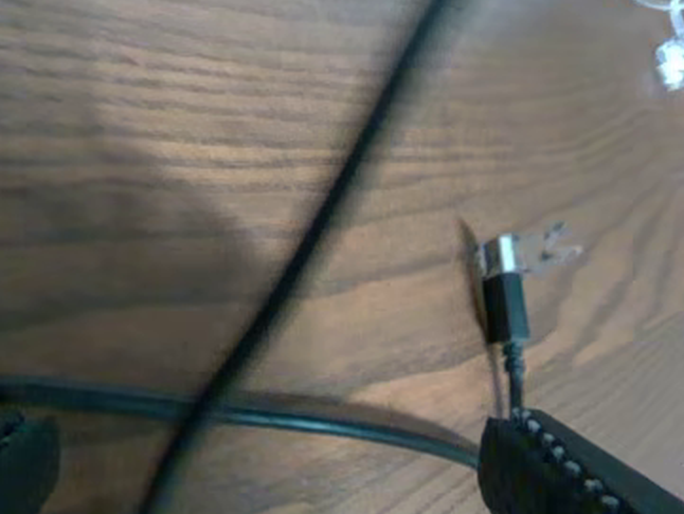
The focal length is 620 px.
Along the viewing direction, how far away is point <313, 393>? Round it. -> approx. 15 centimetres
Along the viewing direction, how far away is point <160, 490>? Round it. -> approx. 12 centimetres
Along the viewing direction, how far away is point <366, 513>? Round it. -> approx. 15 centimetres
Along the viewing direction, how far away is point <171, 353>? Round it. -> approx. 13 centimetres
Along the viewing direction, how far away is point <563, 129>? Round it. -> approx. 31 centimetres
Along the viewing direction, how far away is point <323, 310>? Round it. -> approx. 16 centimetres
